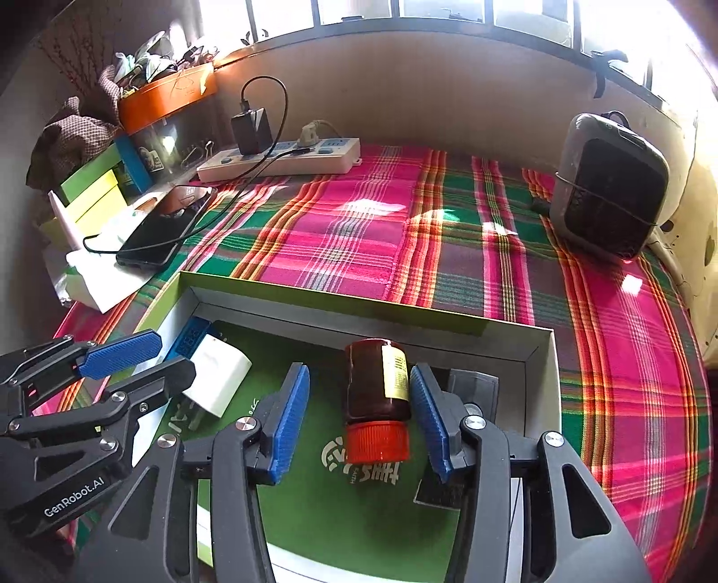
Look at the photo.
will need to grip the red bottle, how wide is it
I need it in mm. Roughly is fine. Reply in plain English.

27 mm wide.

